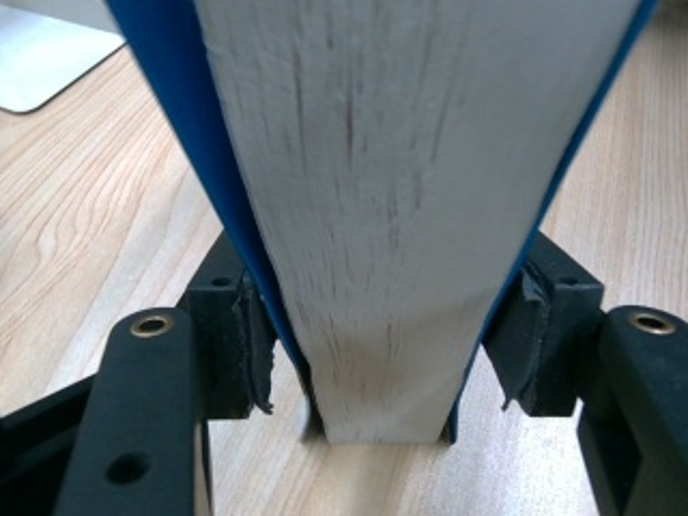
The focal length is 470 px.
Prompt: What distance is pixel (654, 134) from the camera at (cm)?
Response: 22.6 cm

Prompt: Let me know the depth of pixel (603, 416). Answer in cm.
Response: 7.4 cm

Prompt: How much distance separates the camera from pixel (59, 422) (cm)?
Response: 6.5 cm

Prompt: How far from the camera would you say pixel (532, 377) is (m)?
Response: 0.082 m

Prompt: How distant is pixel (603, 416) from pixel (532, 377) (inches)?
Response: 0.5 in

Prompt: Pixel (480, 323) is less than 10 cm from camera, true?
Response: yes

